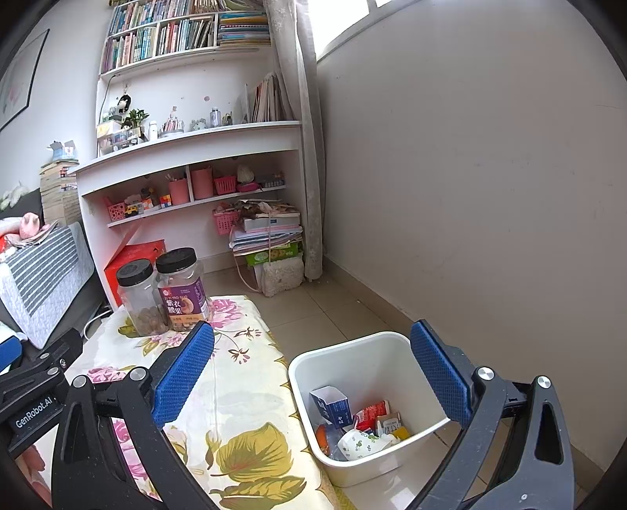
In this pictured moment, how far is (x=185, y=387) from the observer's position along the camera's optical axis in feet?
0.25

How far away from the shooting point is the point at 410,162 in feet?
1.98

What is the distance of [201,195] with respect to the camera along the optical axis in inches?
42.72

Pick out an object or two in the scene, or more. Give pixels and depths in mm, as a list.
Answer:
- trash [361, 424]: 431 mm
- white bin [392, 341]: 429 mm

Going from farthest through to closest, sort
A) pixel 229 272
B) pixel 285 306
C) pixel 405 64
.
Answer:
pixel 229 272 → pixel 285 306 → pixel 405 64

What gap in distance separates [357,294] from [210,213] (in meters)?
0.91

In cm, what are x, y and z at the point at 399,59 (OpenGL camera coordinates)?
(24.7, 56.5, -48.7)

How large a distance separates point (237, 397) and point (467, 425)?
365 mm

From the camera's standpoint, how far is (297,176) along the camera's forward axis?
3.389 ft

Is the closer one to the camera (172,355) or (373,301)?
(172,355)

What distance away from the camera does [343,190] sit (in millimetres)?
971

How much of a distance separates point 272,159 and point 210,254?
0.66 meters

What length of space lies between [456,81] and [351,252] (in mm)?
773

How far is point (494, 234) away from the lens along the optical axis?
41.3 cm

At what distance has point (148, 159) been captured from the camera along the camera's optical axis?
70.1 cm

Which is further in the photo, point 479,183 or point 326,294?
point 326,294

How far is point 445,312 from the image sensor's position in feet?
1.92

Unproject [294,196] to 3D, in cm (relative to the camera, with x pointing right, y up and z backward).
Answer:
(-9.4, 28.2, -111.9)
